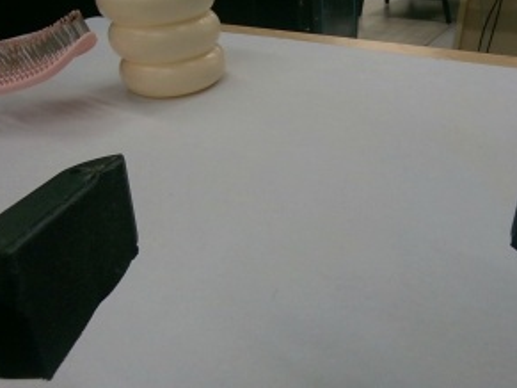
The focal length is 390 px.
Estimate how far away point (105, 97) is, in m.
0.383
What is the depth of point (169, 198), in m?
0.235
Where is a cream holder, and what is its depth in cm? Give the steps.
Position in the image: (162, 32)
Opposite edges: (109, 40), (219, 24)
Size in pixels = √((219 - 109)² + (40 - 24)²) = 111 px
Physical size ≈ 9.9 cm
Depth = focal length × physical size / size in pixels = 390 × 9.9 / 111 = 34.8 cm
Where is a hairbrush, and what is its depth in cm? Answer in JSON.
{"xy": [18, 48], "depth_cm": 31.4}
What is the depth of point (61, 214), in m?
0.066
